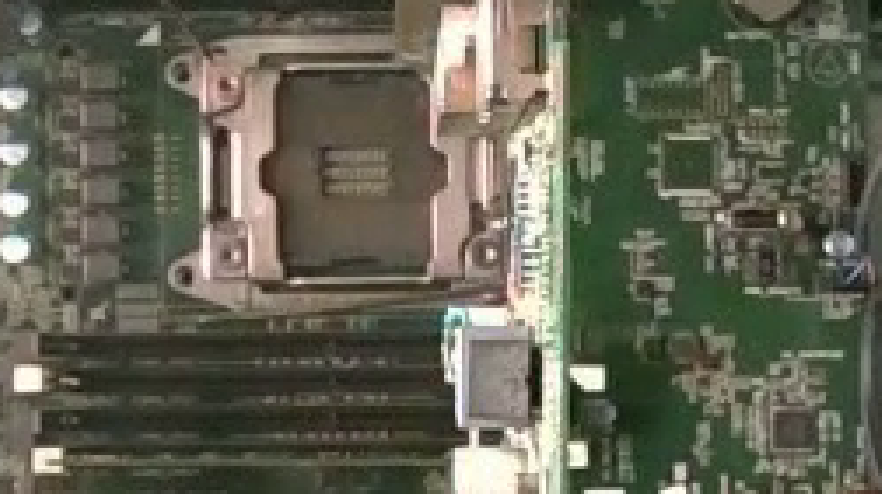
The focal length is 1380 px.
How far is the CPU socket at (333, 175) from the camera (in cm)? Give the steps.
True span ≈ 8.0 cm
Opposite edges: (201, 175), (495, 175)
Span in the image = 495 - 201 = 294 px
Distance from the camera = focal length · true span / span in the image = 1380 · 8.0 / 294 = 37.6 cm
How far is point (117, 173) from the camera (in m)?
0.377
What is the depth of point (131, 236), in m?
0.378
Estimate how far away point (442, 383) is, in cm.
37.7
